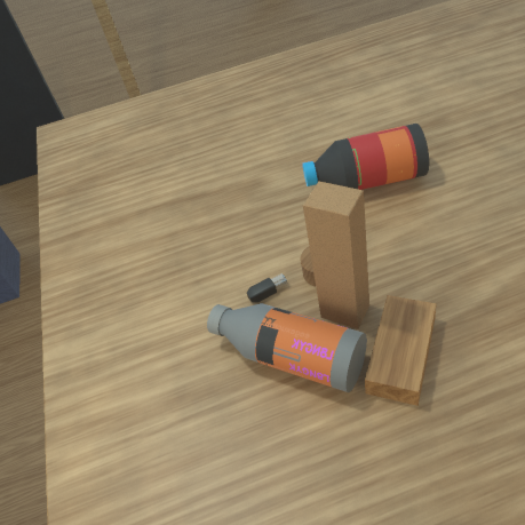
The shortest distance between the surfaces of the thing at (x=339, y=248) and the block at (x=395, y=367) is 0.02 meters.
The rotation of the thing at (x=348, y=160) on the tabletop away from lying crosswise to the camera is 8 deg.
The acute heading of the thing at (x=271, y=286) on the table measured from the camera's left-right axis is 28 deg.
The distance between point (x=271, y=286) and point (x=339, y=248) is 0.14 meters.
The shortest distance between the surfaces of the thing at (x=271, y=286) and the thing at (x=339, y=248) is 0.05 meters.
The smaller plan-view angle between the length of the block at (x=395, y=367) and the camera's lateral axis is 69 deg.
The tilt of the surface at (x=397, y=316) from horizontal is 0 deg.
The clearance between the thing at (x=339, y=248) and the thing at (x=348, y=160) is 0.15 meters.
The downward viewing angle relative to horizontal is 47 deg.
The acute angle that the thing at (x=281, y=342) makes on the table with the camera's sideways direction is 26 deg.
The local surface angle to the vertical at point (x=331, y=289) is 0 deg.
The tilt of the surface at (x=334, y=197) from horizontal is 0 deg.
